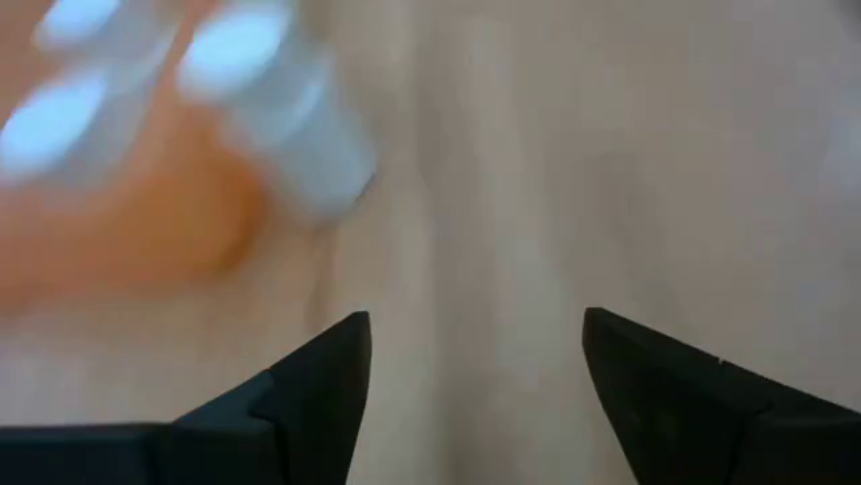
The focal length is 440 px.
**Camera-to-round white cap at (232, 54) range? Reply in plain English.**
Roughly 5.1 inches.

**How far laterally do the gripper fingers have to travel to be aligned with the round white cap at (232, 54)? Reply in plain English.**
2.8 inches to the left to line up with the round white cap at (232, 54).

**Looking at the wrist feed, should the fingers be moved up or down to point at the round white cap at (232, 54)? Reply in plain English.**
Nudge it up.

